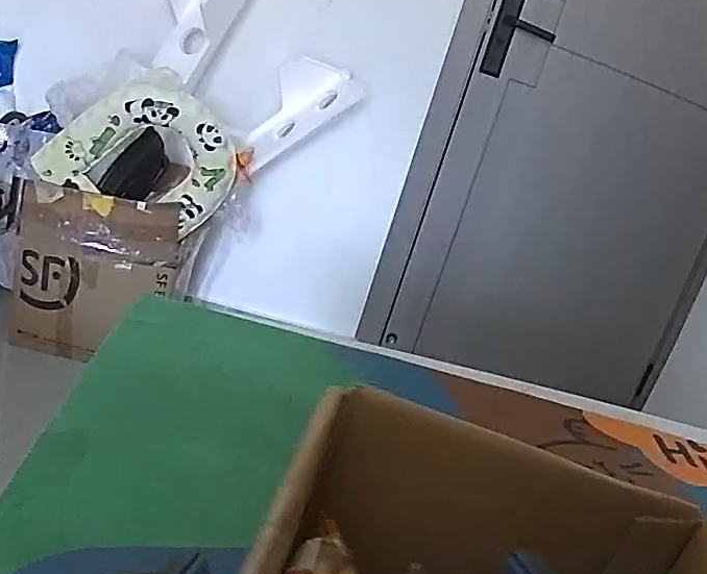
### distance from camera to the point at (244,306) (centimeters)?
203.5 centimeters

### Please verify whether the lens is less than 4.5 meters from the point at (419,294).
yes

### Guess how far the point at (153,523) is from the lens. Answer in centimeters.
32.6 centimeters

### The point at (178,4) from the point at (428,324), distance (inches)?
40.8 inches

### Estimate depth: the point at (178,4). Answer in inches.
66.0 inches

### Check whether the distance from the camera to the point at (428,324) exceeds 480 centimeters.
no

